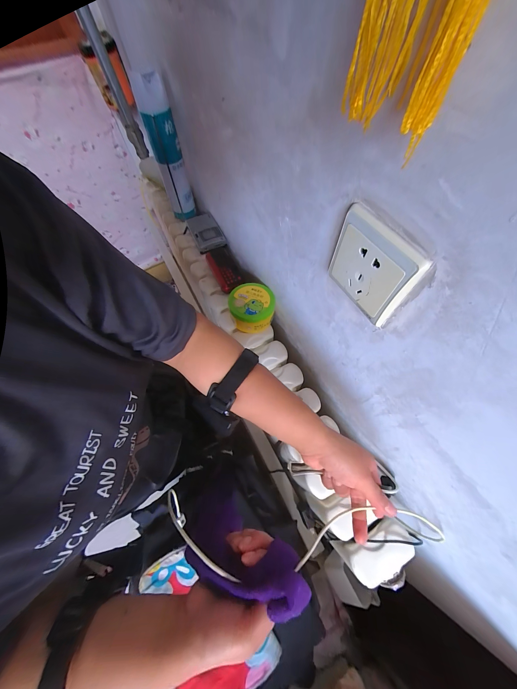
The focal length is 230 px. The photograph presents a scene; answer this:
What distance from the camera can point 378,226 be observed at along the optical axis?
191 mm

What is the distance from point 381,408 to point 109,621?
37.8cm

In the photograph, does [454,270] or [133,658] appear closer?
[454,270]

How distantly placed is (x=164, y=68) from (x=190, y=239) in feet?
0.95

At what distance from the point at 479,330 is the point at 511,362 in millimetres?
27

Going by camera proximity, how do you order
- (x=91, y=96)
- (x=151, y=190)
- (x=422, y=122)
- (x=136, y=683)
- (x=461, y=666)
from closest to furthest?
(x=422, y=122), (x=136, y=683), (x=461, y=666), (x=151, y=190), (x=91, y=96)

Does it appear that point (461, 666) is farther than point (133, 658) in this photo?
Yes

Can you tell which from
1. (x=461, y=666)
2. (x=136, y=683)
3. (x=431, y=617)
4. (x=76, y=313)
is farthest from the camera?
(x=431, y=617)

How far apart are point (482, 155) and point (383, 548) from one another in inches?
17.68

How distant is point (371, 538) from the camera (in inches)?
13.49

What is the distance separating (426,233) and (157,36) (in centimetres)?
51.1

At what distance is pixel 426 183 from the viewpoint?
0.494 feet

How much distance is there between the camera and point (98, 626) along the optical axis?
9.20 inches

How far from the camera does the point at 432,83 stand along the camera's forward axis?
10.5cm

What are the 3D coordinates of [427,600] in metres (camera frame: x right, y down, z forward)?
(0.342, 0.517, 0.471)

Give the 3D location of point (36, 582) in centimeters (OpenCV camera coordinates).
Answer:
(-18.4, 19.8, 19.3)

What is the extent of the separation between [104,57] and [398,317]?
89.1cm

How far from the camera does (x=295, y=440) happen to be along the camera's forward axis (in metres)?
0.28

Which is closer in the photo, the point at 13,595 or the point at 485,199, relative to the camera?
the point at 485,199

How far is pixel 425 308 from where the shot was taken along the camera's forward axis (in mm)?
189

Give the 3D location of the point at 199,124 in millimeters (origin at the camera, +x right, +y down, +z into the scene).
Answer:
(-97, -361, 383)

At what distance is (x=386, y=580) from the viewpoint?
0.33m

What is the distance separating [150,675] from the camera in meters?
0.21
